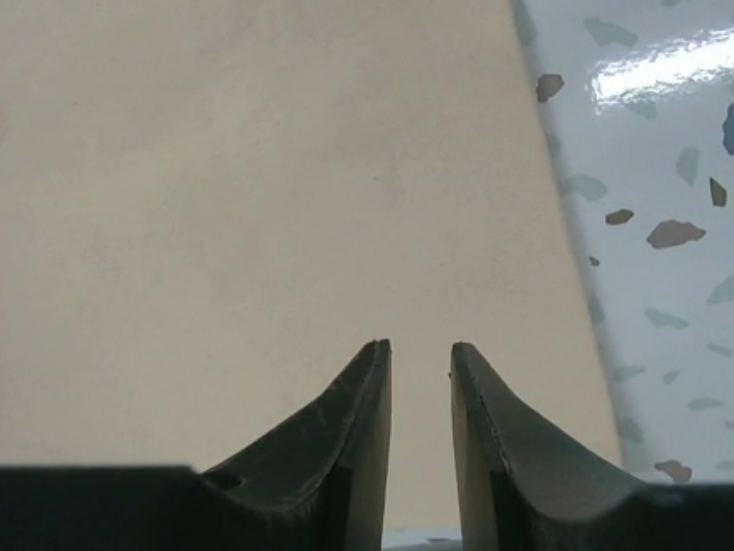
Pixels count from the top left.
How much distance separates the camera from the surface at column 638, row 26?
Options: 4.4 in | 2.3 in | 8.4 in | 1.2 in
8.4 in

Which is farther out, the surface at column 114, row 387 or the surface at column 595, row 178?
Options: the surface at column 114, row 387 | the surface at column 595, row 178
the surface at column 114, row 387

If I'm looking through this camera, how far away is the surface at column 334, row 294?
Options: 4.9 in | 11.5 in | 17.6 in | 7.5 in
11.5 in

